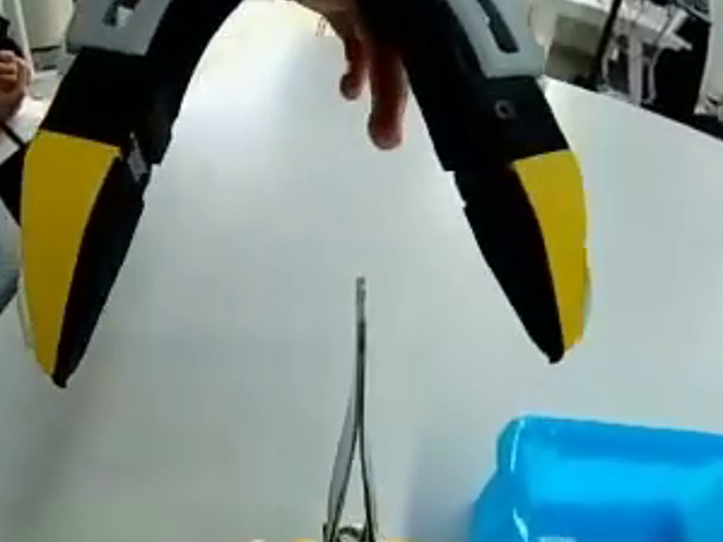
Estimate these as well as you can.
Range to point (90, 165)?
Point (90, 165) sits about 0.093 meters away.
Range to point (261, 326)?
Point (261, 326) sits about 0.249 meters away.
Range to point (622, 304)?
Point (622, 304) sits about 0.300 meters away.
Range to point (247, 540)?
Point (247, 540) sits about 0.166 meters away.
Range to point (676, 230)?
Point (676, 230) sits about 0.389 meters away.
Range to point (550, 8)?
Point (550, 8) sits about 1.801 meters away.
